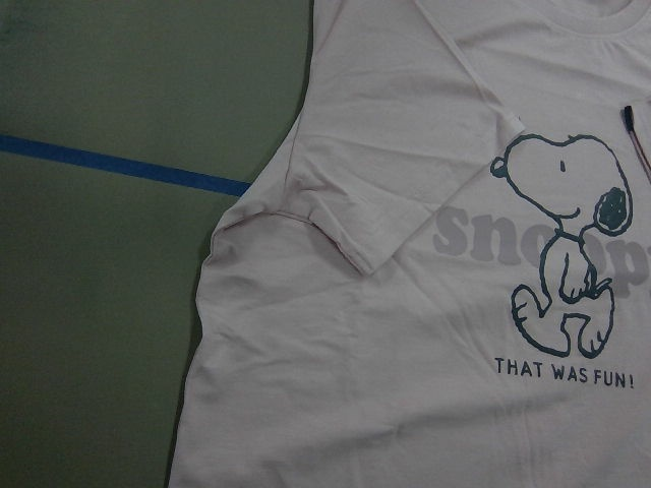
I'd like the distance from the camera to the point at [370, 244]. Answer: 0.314 meters
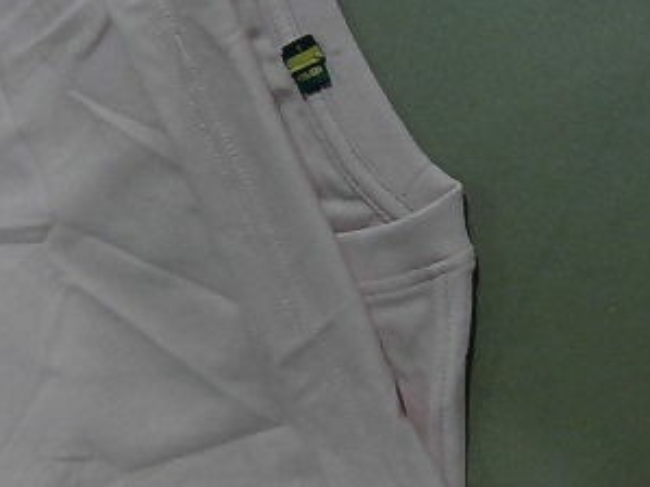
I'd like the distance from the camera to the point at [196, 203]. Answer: 0.332 meters
